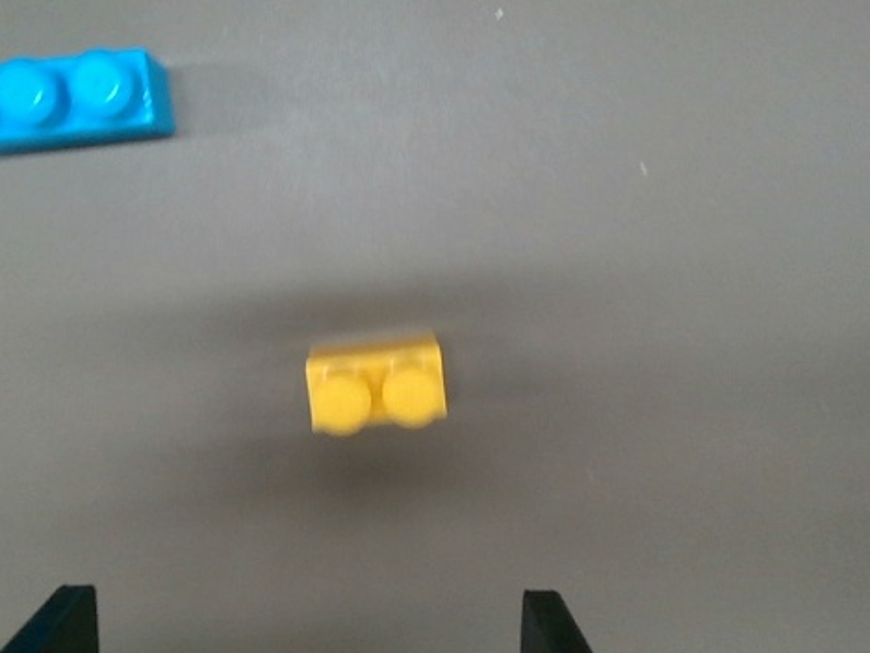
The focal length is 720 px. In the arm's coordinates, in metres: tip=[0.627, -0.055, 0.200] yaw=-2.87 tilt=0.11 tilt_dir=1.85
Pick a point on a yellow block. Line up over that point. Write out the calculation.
Yellow block: pixel (366, 384)
Spot straight below the gripper: (334, 399)
Offset right in the picture ~ 0.014 m
Offset up in the picture ~ 0.005 m
Picture right, in the arm's axes = (cos(yaw), sin(yaw)) = (cos(-2.87), sin(-2.87)) = (-0.963, -0.268)
Picture up, in the arm's axes = (-sin(yaw), cos(yaw)) = (0.268, -0.963)
Move = offset right * picture right + offset up * picture up = 0.014 * (-0.963, -0.268) + 0.005 * (0.268, -0.963) = (-0.012, -0.009) m
Target = tip + move = (0.627, -0.055) + (-0.012, -0.009) = (0.615, -0.064) m
Length of the move = sqrt((-0.012)**2 + (-0.009)**2) = 0.015 m
Already lined up (within 0.02 m)? 0.015 < 0.02, so yes
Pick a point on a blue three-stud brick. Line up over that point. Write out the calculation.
Blue three-stud brick: pixel (95, 97)
Spot straight below the gripper: (334, 399)
Offset right in the picture ~ -0.095 m
Offset up in the picture ~ 0.131 m
Picture right, in the arm's axes = (cos(yaw), sin(yaw)) = (cos(-2.87), sin(-2.87)) = (-0.963, -0.268)
Picture up, in the arm's axes = (-sin(yaw), cos(yaw)) = (0.268, -0.963)
Move = offset right * picture right + offset up * picture up = -0.095 * (-0.963, -0.268) + 0.131 * (0.268, -0.963) = (0.127, -0.101) m
Target = tip + move = (0.627, -0.055) + (0.127, -0.101) = (0.754, -0.156) m
Length of the move = sqrt(0.127**2 + (-0.101)**2) = 0.162 m
Already lined up (within 0.02 m)? 0.162 >= 0.02, so no
